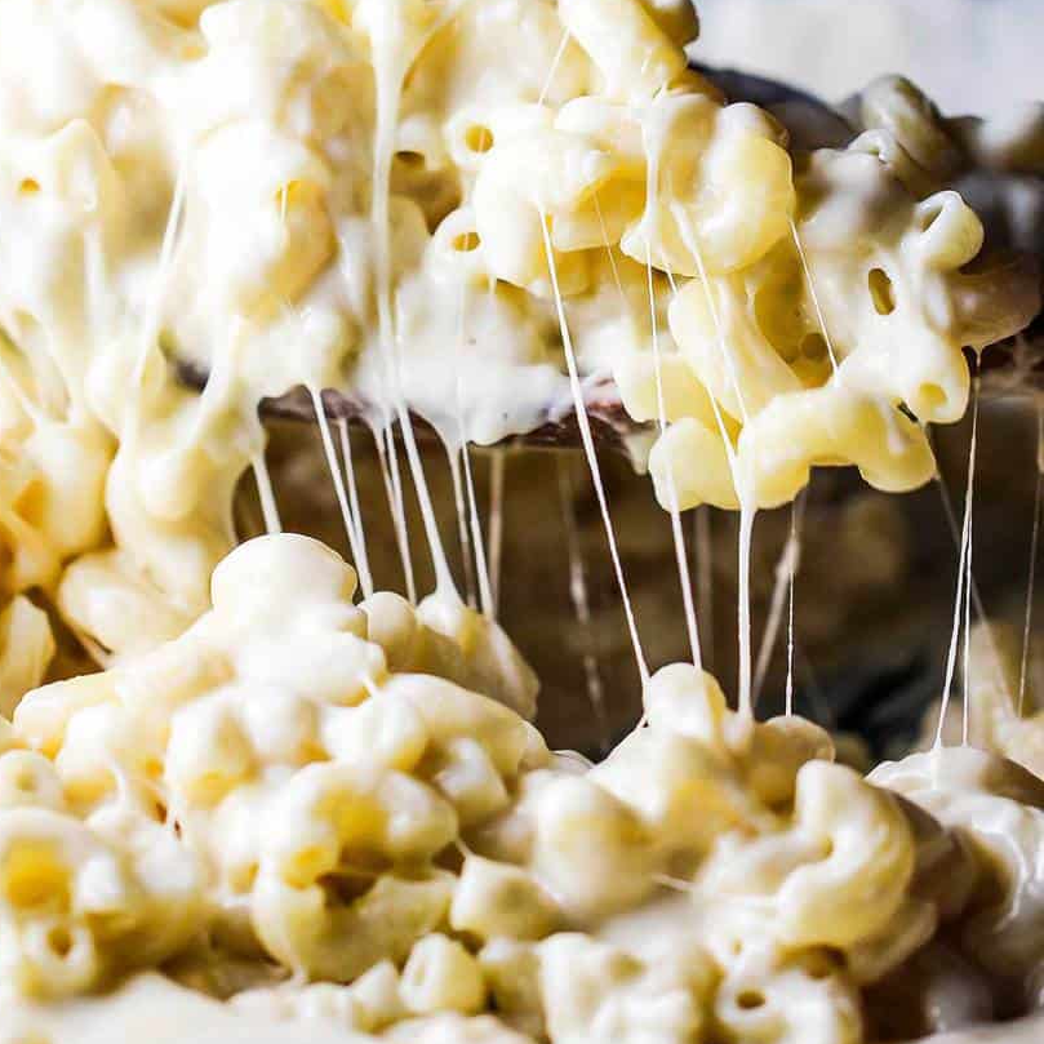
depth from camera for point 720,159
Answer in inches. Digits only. 21.2
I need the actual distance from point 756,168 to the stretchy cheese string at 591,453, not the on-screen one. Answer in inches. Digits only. 1.8
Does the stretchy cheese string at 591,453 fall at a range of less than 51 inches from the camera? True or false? True.
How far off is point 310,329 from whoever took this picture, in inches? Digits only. 22.0
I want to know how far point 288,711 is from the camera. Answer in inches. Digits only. 20.3
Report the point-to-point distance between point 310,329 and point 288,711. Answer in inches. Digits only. 2.5
